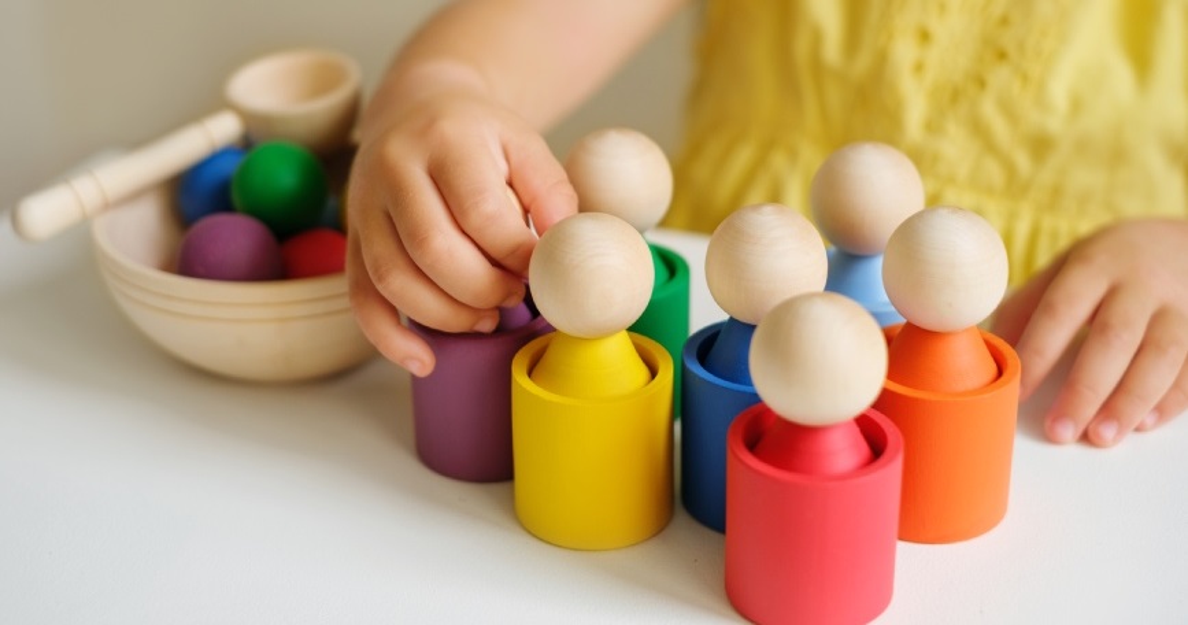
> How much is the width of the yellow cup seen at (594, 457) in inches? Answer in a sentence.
The real width of the yellow cup seen at (594, 457) is roughly 1.8 inches.
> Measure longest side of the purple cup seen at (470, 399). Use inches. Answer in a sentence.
The length of the purple cup seen at (470, 399) is about 2.1 inches.
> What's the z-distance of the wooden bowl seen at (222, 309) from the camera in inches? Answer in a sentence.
The distance from the camera to the wooden bowl seen at (222, 309) is 26.3 inches.
